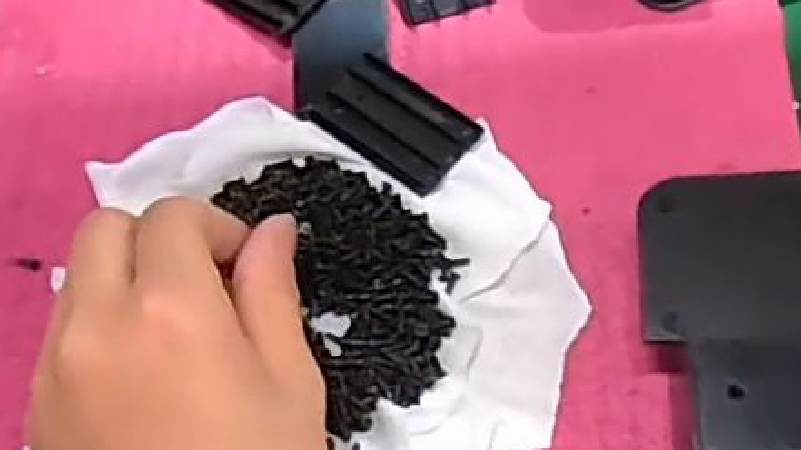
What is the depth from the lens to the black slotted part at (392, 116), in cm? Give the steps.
Opposite edges: (332, 81), (456, 164)
Actual span parallel to the image plane ≈ 5.3 cm
Span in pixels = sqrt((456 - 332)^2 + (164 - 81)^2) = 149 px
Focal length ≈ 1050 px
Depth = focal length * actual span / span in pixels = 1050 * 5.3 / 149 = 37.3 cm
